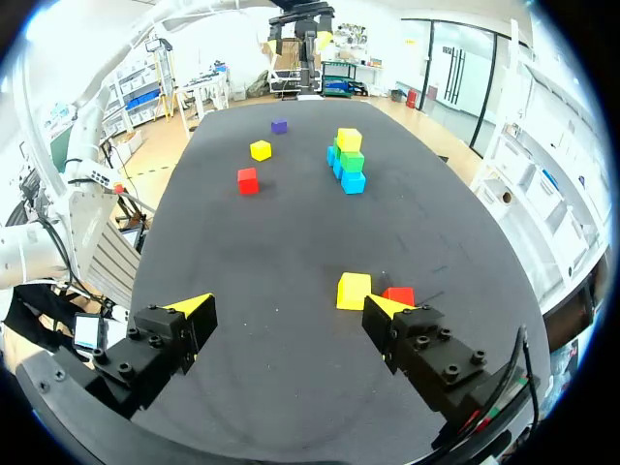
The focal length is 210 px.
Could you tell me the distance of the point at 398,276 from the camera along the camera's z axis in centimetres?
23.0

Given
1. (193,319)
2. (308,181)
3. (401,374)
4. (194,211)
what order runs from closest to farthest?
(193,319) → (401,374) → (194,211) → (308,181)

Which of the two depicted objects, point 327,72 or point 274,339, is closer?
point 274,339

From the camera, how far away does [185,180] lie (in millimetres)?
364

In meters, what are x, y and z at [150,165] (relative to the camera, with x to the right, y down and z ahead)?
(-1.713, -0.708, 1.874)

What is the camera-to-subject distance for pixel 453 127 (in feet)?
9.18

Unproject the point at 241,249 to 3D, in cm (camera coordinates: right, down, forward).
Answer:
(-7.2, 3.1, 25.9)

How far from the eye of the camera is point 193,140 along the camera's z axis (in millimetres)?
492

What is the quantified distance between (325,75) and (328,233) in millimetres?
4351

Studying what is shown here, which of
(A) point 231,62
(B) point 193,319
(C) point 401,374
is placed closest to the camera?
(B) point 193,319

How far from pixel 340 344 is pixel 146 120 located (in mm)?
4930

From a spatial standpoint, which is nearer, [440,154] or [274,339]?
[274,339]

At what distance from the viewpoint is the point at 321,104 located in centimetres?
68.1

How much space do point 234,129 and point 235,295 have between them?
19.03 inches

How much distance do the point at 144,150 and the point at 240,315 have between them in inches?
122.77

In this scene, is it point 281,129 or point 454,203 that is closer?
point 454,203

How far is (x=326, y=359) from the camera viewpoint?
17.0 cm

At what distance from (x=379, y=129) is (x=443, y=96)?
463.0 cm

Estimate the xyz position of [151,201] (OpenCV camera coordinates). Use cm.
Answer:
(-126.6, -20.6, 145.0)

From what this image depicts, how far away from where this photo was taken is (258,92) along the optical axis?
3385 mm

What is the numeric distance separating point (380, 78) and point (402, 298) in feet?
17.04

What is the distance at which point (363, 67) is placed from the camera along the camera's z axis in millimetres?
3257

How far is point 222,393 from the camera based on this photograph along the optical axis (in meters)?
0.14
